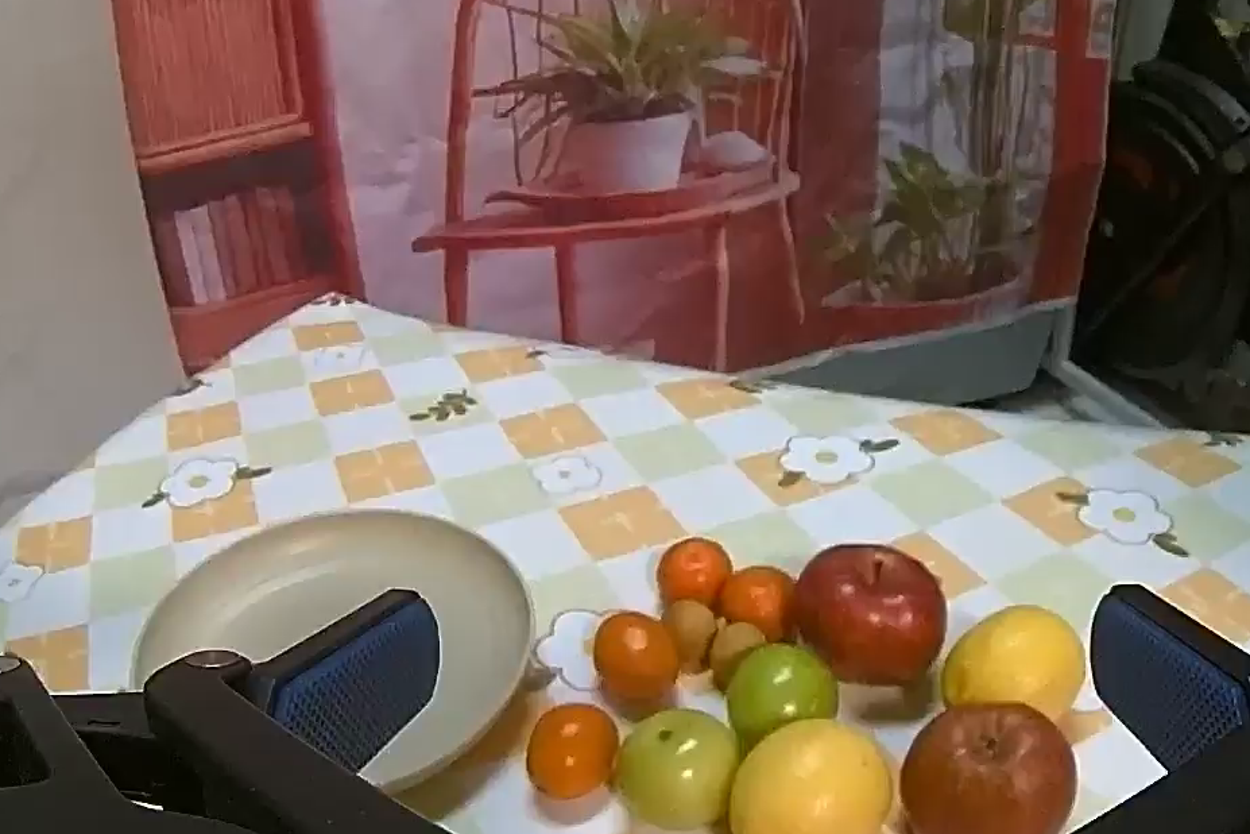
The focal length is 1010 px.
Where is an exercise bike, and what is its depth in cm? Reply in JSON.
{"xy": [1218, 247], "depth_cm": 136.4}
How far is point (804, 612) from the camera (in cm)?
42.9
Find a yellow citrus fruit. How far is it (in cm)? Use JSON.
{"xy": [813, 788], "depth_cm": 33.6}
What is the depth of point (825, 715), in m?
0.389
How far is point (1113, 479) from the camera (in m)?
0.587
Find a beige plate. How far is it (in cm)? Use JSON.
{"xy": [282, 582], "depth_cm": 47.2}
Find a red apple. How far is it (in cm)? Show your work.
Pixel: (866, 606)
Opposite edges: (791, 610), (945, 618)
Span in the image = √((945 − 791)² + (618 − 610)²) = 154 px
Real span ≈ 6.7 cm
Distance from the camera = focal length × real span ÷ span in the image = 1010 × 6.7 ÷ 154 = 43.9 cm
